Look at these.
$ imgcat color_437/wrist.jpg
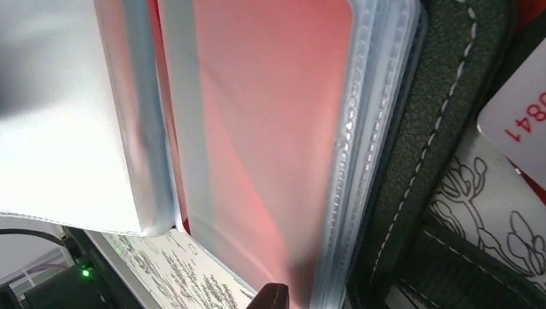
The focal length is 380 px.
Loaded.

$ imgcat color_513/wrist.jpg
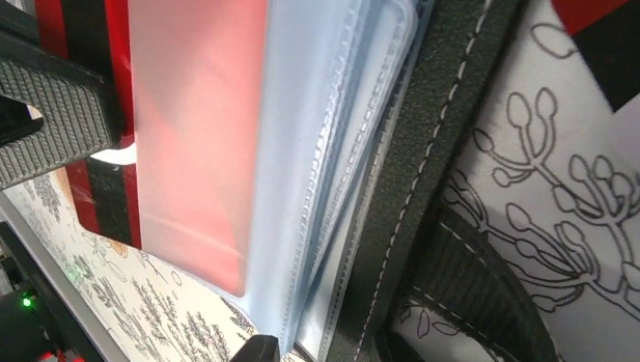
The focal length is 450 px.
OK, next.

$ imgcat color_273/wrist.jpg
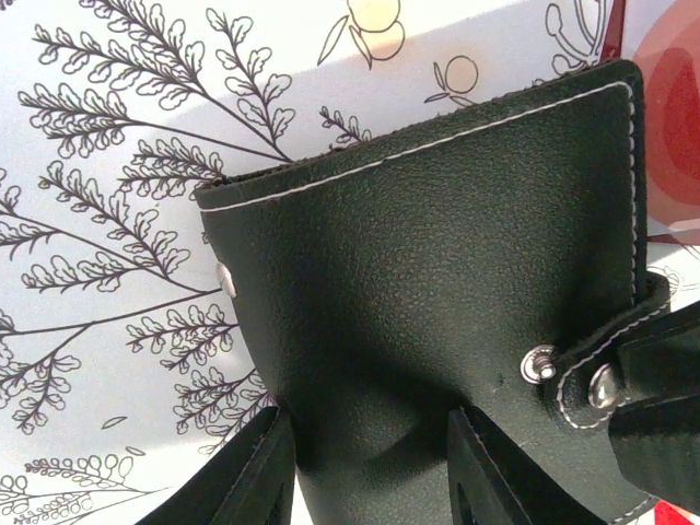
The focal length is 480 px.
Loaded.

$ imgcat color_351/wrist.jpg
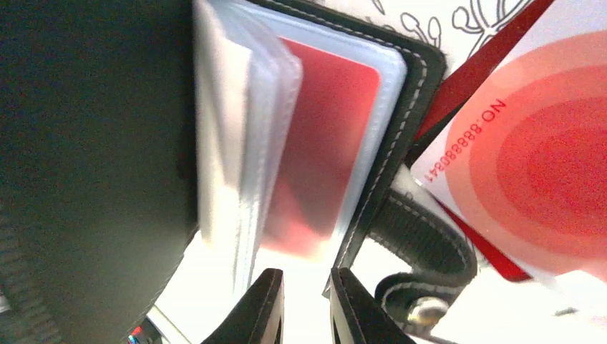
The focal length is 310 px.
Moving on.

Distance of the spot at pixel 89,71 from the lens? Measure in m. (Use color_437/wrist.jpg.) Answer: 0.104
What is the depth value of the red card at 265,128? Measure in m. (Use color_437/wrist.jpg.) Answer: 0.083
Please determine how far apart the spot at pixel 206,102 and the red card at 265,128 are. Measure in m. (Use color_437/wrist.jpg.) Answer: 0.020
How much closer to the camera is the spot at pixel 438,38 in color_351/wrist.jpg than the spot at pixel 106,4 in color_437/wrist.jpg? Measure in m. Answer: 0.021
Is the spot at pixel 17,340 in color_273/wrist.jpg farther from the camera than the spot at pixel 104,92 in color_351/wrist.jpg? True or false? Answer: True.
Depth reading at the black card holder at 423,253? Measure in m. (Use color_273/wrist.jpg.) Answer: 0.080
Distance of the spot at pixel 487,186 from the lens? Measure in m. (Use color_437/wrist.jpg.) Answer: 0.058
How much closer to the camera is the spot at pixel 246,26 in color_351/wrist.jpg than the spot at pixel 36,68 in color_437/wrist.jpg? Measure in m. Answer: 0.031
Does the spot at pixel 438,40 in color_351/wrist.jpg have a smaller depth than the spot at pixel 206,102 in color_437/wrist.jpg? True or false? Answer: True.
